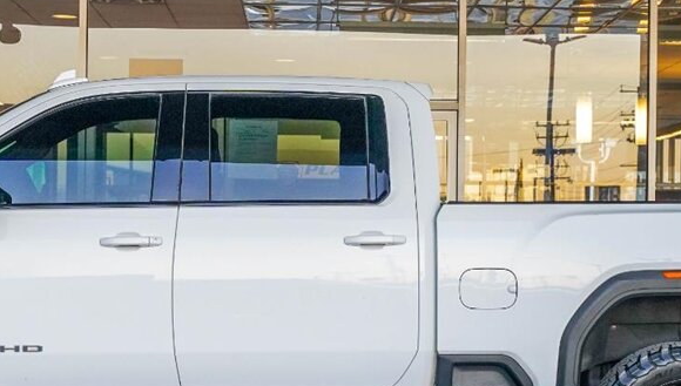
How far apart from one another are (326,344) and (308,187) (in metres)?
0.72

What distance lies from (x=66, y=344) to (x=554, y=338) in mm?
2159

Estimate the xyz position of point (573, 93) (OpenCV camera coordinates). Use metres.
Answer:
(1.75, -0.75, 10.09)

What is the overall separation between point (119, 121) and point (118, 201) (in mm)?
380

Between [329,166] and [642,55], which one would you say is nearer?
[329,166]

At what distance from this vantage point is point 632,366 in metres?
6.07

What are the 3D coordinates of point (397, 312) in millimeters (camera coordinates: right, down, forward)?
(248, 525, 5876)

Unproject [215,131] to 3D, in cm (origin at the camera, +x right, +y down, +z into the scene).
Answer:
(-57, -28, 608)

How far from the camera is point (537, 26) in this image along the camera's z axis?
1012 centimetres

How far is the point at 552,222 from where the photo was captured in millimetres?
5988

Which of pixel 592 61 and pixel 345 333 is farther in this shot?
pixel 592 61

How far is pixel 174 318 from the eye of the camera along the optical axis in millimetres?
5830

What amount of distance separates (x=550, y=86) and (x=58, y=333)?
17.5ft

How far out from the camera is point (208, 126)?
6.08 m

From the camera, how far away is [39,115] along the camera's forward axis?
5.99 meters

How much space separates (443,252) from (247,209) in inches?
35.0

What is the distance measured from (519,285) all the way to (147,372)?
1.69m

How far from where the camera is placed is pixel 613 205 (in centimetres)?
608

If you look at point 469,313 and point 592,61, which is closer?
point 469,313

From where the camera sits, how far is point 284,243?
5.86 meters

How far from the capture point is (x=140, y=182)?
5973mm
